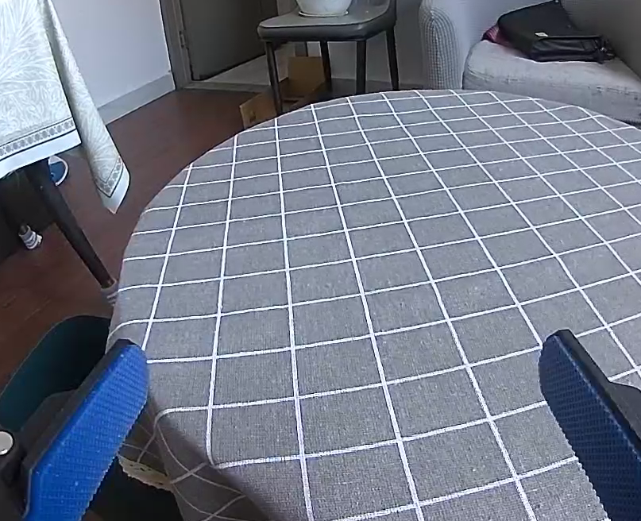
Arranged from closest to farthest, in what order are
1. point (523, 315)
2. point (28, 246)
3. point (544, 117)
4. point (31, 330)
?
point (523, 315) → point (544, 117) → point (31, 330) → point (28, 246)

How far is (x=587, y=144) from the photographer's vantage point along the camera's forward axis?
1.302 ft

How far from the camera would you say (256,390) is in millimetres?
227

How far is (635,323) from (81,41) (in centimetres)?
237.2

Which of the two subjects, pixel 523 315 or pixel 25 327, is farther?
pixel 25 327

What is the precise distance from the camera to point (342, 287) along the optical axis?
0.925 ft

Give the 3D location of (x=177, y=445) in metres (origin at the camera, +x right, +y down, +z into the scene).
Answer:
(-0.070, 0.092, 0.221)

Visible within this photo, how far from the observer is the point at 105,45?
2046mm

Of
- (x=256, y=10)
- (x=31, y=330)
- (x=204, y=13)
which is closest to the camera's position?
(x=31, y=330)

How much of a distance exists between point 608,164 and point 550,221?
0.387 feet

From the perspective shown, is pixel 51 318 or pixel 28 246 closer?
pixel 51 318

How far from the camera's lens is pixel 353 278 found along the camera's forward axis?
287 mm

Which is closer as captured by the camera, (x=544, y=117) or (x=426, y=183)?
(x=426, y=183)

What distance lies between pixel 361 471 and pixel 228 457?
57 mm

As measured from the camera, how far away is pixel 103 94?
2.135m

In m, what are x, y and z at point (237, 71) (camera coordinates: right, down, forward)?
(-0.490, -1.074, 2.633)

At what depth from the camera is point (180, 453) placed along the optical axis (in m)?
0.222

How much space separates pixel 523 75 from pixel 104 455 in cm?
120.4

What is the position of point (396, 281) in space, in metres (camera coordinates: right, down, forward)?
(0.044, 0.012, 0.280)

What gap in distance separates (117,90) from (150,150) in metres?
0.648

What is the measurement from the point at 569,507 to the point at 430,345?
4.23 inches

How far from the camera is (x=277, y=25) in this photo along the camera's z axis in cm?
148.3

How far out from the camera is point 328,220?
33.8cm
